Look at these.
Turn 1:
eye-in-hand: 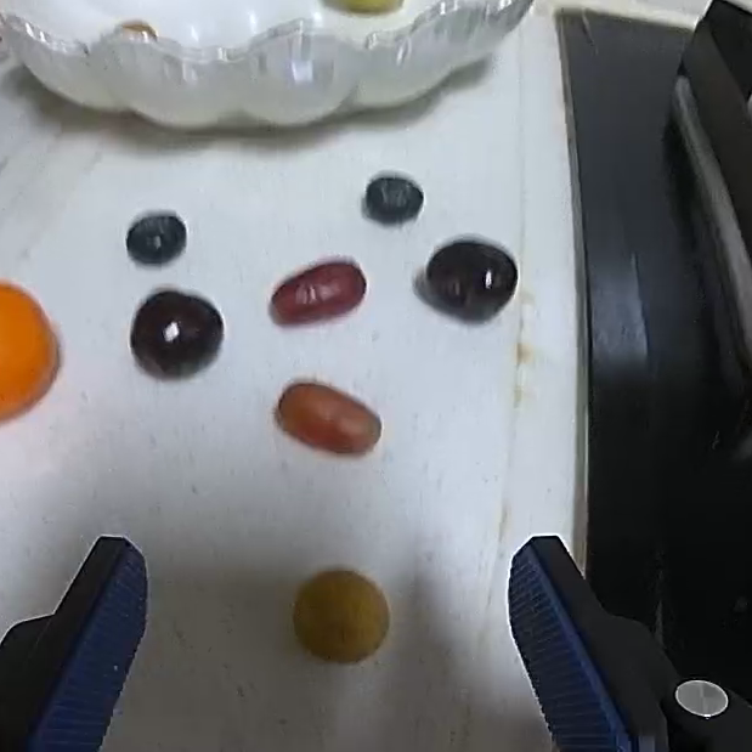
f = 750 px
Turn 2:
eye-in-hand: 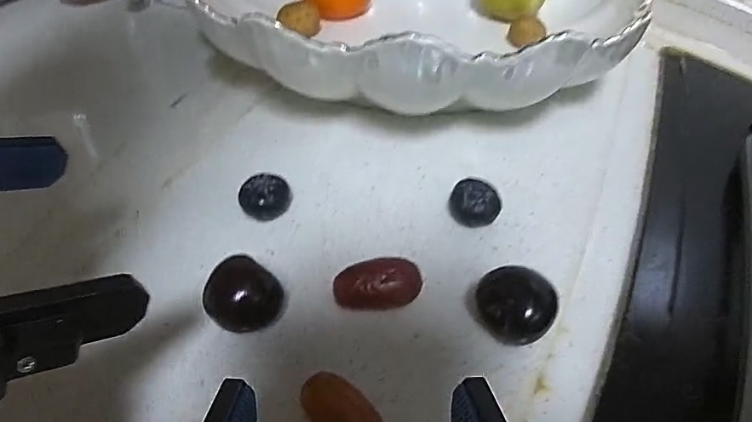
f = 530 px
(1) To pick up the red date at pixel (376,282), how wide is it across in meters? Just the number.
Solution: 0.019
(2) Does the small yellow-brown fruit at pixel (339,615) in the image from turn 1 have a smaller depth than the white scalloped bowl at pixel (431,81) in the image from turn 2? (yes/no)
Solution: Yes.
